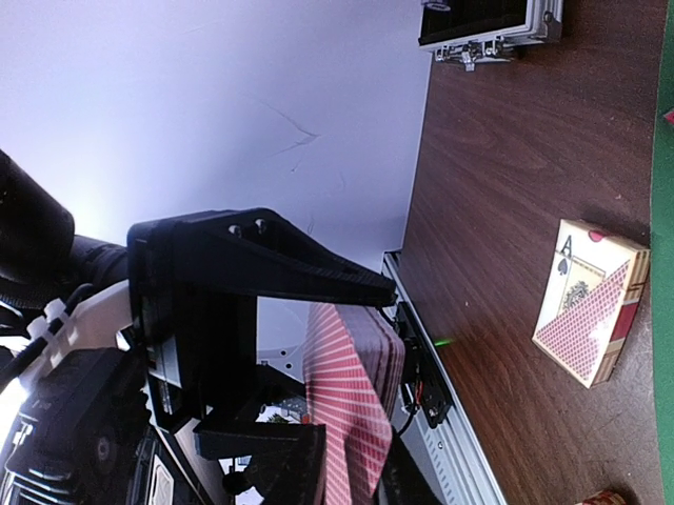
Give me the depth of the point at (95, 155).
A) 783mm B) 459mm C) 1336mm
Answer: B
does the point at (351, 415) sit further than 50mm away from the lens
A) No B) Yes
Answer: B
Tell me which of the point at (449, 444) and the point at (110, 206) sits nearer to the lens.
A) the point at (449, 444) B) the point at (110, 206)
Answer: A
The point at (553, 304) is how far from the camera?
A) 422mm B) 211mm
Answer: B
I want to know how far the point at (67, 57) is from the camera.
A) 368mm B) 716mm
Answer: A
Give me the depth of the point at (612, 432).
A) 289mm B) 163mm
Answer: B
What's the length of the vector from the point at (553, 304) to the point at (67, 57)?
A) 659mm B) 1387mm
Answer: A
